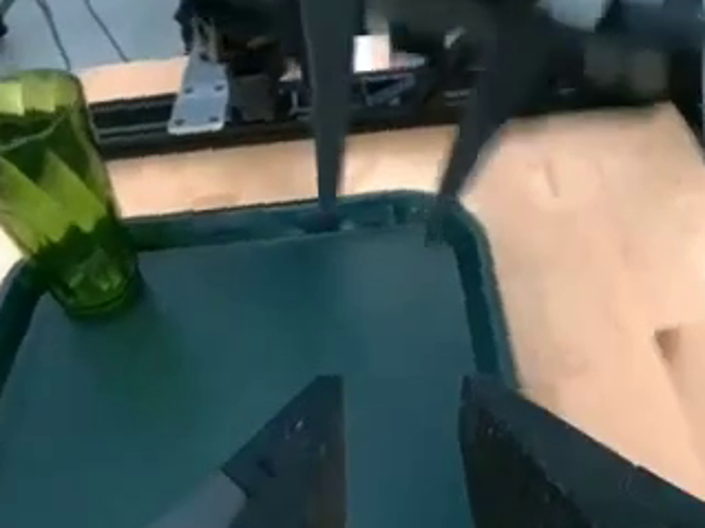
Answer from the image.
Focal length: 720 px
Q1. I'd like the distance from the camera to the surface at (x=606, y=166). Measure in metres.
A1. That's 0.568 metres.

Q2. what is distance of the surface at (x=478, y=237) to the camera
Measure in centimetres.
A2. 49.5 centimetres or so.

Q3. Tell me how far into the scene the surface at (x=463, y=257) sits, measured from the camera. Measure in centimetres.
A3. Approximately 50.8 centimetres.

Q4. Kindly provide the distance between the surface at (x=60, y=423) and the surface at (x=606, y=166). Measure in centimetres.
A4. Estimated: 44.2 centimetres.

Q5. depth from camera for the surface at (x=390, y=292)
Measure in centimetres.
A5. 50.1 centimetres from the camera.

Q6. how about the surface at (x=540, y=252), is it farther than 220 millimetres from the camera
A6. yep

